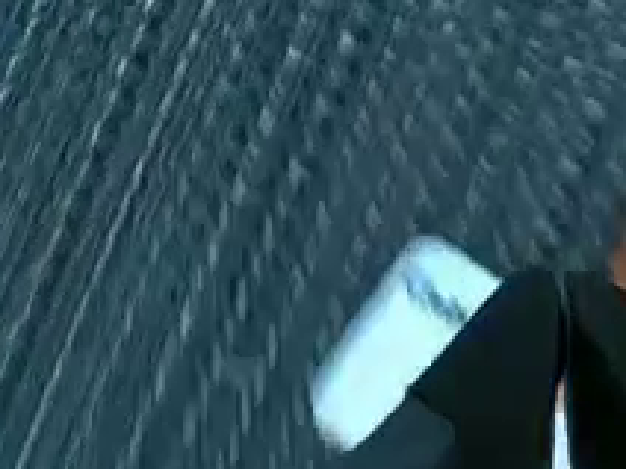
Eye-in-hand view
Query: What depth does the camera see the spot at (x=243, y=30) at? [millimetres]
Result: 138 mm
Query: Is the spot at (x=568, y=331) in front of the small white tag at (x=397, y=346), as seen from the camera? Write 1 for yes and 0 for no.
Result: 1
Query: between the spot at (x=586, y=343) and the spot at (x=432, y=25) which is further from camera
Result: the spot at (x=432, y=25)
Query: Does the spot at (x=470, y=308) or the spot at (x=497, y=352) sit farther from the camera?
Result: the spot at (x=470, y=308)
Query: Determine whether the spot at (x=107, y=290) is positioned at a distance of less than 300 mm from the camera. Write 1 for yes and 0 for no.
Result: 1
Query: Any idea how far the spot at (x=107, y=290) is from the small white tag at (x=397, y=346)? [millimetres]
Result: 43 mm
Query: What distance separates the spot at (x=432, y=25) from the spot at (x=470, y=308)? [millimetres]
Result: 44 mm
